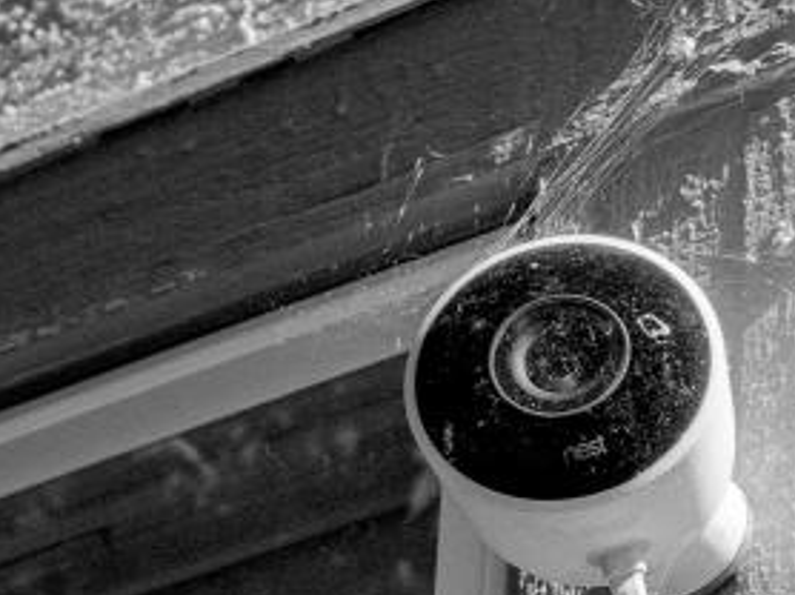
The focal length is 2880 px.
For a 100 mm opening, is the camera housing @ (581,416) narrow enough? Yes.
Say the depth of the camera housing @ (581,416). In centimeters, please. 63.7 cm.
